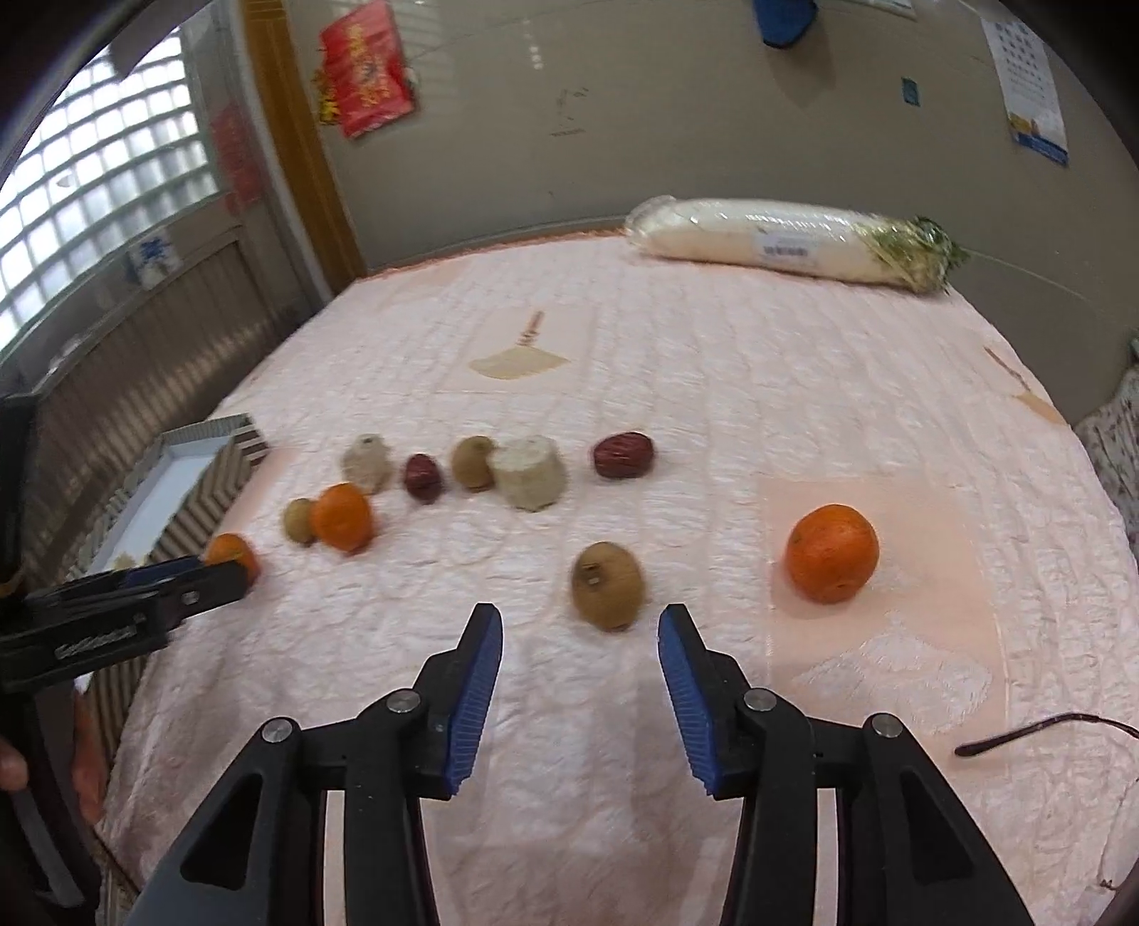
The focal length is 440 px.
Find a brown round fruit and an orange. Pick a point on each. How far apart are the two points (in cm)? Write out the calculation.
Brown round fruit: pixel (606, 583), depth ≈ 13.9 cm
Orange: pixel (832, 548), depth ≈ 12.2 cm
Difference across the image ≈ 7.3 cm
Depth difference = 13.9 - 12.2 = 1.7 cm
Total distance = √(difference across the image² + depth difference²) = √(7.3² + 1.7²) = 7.5 cm
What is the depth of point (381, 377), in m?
0.32
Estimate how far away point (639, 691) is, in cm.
13.3
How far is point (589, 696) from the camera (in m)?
0.14
